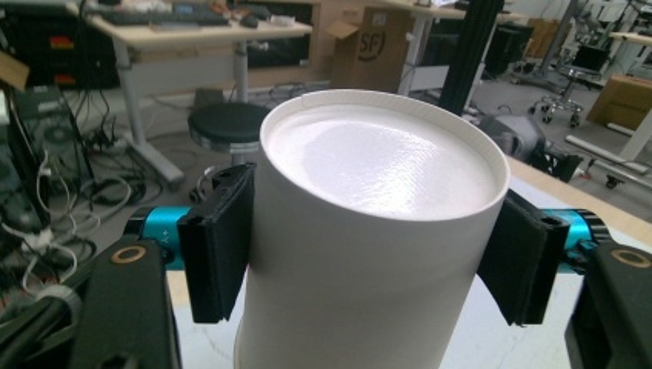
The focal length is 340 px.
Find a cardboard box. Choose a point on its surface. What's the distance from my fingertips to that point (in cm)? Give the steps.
Where the fingertips would meet: pixel (354, 206), depth ≈ 11.4 cm
Cardboard box: pixel (622, 108), depth ≈ 266.5 cm
Ahead = object depth - fingertip depth = 266.5 - 11.4 = 255.1 cm
Right of the fingertips ≈ 237.1 cm
Down from the fingertips ≈ -61.9 cm
Total distance = sqrt(ahead^2 + right^2 + down^2) = sqrt(255.1^2 + 237.1^2 + (-61.9)^2) = 353.7 cm
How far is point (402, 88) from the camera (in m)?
2.197
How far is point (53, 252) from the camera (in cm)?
107.3
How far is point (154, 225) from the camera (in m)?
0.080
